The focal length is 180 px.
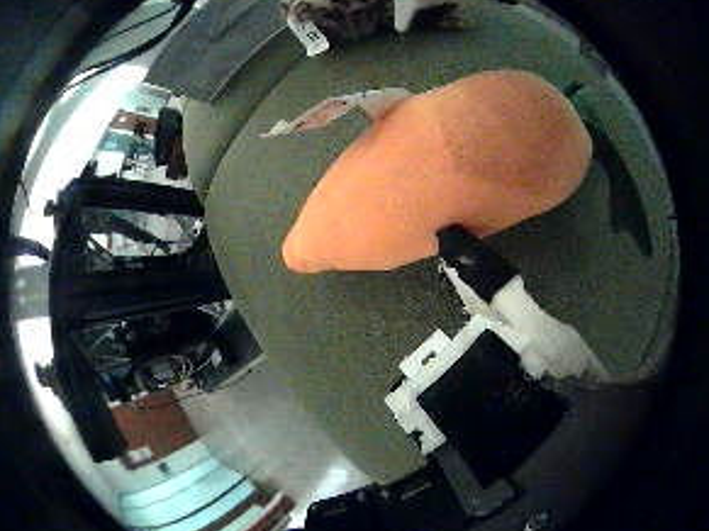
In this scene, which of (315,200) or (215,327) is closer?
(315,200)

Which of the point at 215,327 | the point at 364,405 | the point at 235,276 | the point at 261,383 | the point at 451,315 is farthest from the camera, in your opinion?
the point at 261,383

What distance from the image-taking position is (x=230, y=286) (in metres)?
0.202

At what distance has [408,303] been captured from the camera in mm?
112

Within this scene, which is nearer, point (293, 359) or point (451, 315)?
point (451, 315)

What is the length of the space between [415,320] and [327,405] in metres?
0.122

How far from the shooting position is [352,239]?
6.5cm

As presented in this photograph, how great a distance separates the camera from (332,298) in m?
0.134

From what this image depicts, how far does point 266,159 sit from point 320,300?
0.152m

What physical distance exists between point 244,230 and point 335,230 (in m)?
0.156

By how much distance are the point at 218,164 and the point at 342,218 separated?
0.922ft

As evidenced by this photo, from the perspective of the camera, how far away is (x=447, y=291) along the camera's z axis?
0.337ft

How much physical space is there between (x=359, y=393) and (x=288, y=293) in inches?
4.11

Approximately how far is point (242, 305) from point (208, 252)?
33.5 centimetres

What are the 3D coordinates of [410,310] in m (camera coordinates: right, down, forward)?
(0.036, 0.029, 0.112)

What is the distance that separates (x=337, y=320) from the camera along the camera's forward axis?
0.438 feet

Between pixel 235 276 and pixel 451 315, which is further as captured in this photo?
pixel 235 276

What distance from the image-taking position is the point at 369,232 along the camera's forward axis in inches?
2.42

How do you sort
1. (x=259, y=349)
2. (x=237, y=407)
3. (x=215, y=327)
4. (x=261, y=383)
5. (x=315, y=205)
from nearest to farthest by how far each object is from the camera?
(x=315, y=205), (x=259, y=349), (x=215, y=327), (x=261, y=383), (x=237, y=407)

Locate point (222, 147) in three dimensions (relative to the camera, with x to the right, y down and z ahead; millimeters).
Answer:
(-195, -181, 201)

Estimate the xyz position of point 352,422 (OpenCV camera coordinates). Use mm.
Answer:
(0, 146, 133)

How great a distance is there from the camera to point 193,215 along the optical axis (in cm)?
33.9

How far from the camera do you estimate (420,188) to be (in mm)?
49
